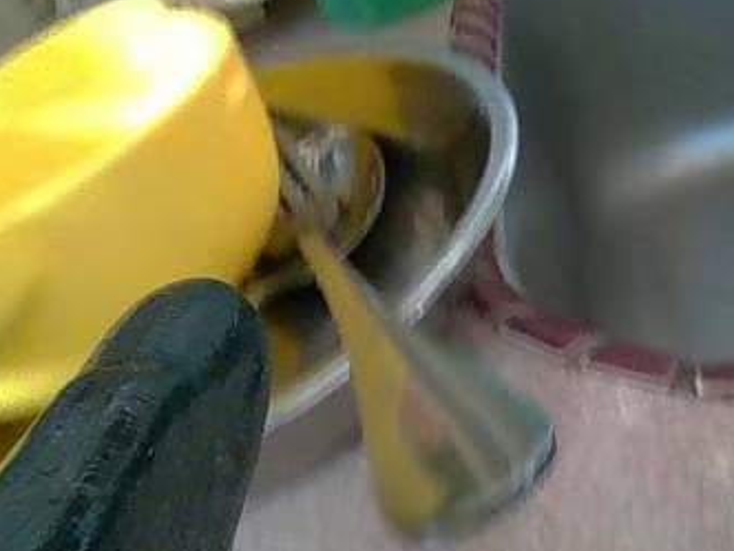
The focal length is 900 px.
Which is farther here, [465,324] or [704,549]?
[465,324]

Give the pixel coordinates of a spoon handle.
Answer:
(414,419)

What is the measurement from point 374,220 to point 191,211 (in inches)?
2.00

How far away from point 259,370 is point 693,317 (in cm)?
32.2

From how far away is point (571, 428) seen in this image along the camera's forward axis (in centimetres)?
15.3

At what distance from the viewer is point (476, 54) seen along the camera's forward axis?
306 mm

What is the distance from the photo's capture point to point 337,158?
229 mm

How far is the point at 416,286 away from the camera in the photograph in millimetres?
167

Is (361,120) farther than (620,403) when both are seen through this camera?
Yes

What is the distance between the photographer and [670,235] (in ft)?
1.363

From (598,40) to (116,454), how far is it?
0.376 m

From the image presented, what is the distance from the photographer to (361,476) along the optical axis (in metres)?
0.163

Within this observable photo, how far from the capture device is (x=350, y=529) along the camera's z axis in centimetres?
15.5

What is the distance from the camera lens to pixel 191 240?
17.9 centimetres

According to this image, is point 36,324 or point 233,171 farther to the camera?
point 233,171

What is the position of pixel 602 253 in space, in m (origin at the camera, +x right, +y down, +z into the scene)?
(0.107, -0.010, 0.392)

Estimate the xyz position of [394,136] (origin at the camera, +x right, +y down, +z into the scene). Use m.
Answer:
(0.008, -0.036, 0.230)
